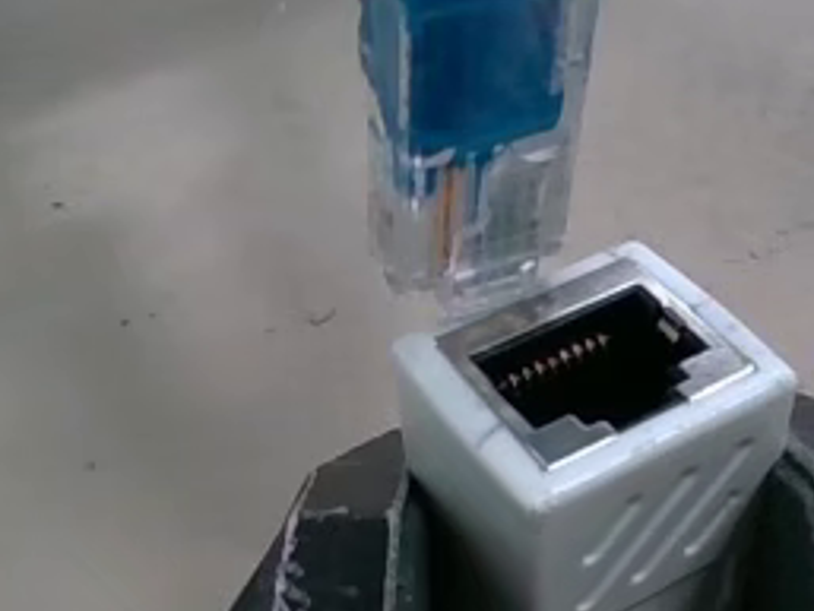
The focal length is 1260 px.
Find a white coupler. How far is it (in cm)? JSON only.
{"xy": [593, 498], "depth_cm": 7.1}
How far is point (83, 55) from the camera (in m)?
0.150
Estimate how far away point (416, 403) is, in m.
0.079
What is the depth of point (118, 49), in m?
0.150
